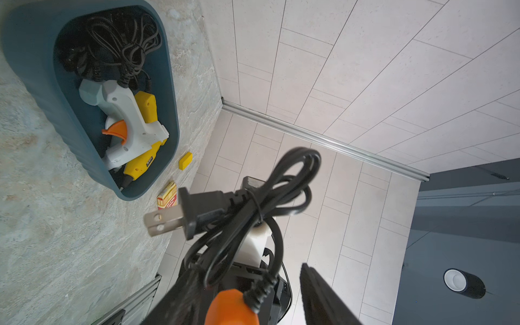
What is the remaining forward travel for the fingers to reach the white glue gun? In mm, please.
154
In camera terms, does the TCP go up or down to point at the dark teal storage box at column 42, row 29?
up
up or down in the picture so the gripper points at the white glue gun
up
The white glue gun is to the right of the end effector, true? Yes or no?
No.
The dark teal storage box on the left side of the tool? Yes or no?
Yes.
